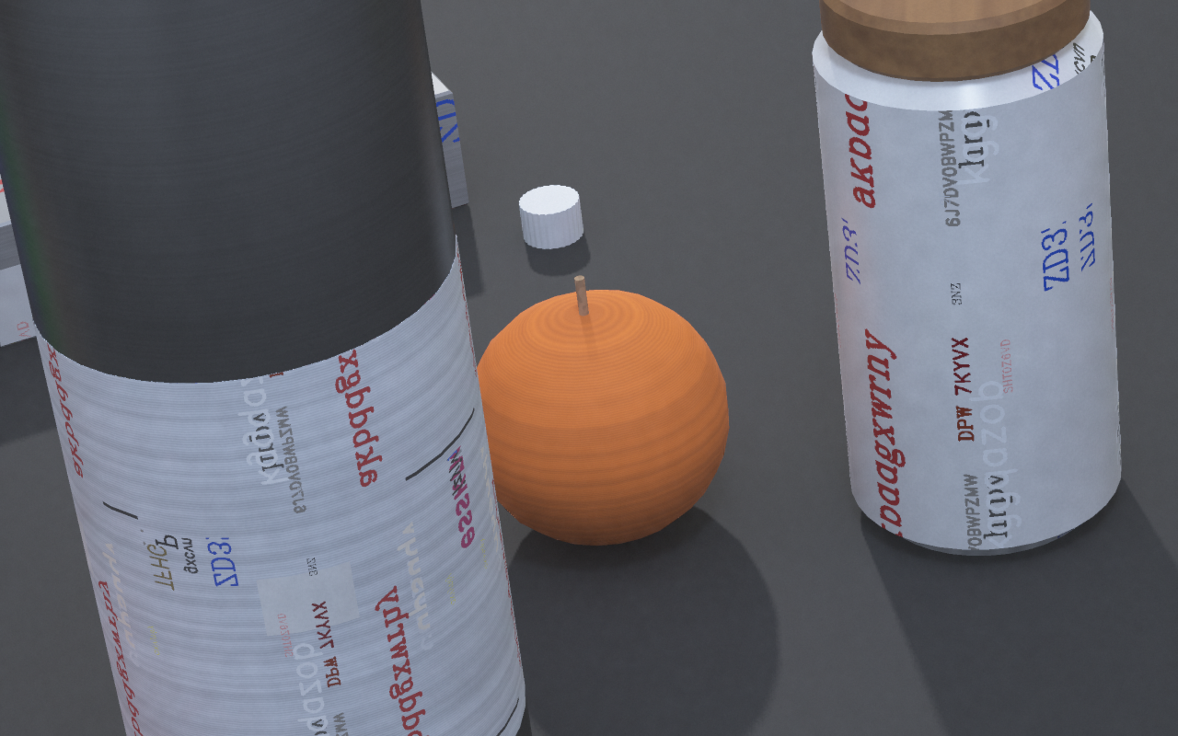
less depth (pixel column 831, row 341 vs pixel column 922, row 155)	pixel column 922, row 155
camera range to the cap at column 551, row 216	103.4 centimetres
measured depth of pixel column 920, row 297	83.9 centimetres
